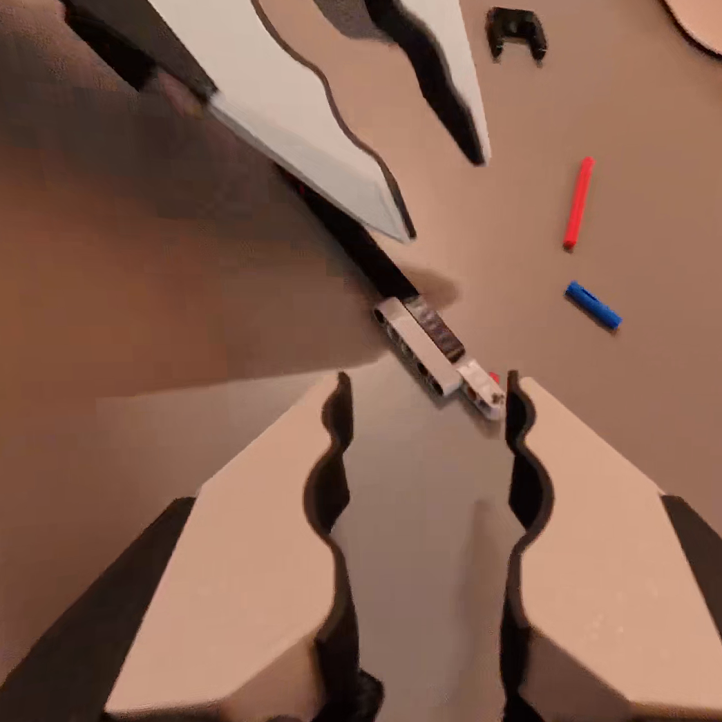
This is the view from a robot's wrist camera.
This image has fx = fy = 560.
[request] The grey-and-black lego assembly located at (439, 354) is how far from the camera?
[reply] 7.3 inches.
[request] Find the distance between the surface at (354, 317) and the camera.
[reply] 7.7 inches.
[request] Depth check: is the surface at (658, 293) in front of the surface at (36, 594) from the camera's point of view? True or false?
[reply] False.
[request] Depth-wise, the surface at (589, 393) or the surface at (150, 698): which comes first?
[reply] The surface at (150, 698).
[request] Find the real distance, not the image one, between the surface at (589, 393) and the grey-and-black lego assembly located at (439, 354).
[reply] 2.2 inches.
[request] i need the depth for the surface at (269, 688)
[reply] 2.4 inches.
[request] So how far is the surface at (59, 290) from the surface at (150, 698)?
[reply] 6.2 inches.
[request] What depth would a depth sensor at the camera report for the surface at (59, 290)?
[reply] 7.5 inches.
